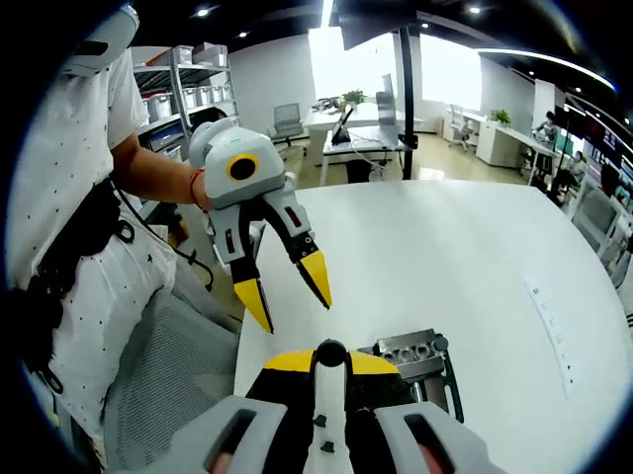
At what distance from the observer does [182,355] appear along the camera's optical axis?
217 mm

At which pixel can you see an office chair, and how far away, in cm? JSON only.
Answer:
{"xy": [290, 119], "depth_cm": 303.1}

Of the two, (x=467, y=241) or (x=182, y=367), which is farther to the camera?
(x=467, y=241)

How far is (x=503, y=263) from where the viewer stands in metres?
0.346

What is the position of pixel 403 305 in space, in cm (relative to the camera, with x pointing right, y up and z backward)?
(12.9, -9.3, -32.4)

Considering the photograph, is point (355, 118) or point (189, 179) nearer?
point (189, 179)

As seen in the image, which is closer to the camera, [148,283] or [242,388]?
[148,283]

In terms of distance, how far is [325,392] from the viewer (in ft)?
0.781

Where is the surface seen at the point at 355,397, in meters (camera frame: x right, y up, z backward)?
(0.011, -0.055, -0.063)

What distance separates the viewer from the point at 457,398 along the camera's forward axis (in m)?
0.192

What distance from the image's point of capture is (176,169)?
9.25 inches

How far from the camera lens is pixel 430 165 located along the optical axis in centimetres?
243.5

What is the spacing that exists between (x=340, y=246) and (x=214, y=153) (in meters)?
0.332

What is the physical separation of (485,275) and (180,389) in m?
0.566

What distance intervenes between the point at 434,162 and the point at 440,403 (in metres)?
3.078

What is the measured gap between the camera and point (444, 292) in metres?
0.327

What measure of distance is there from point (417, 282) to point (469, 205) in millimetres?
359

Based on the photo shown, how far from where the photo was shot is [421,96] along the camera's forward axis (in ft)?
10.196
